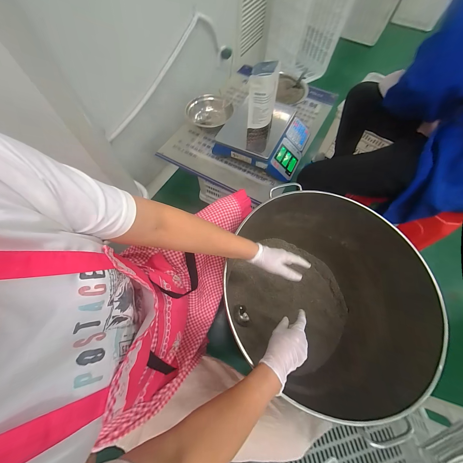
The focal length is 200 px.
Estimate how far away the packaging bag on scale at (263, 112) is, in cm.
66.6
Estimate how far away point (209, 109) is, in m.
0.884
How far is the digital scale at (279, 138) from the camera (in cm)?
83.0
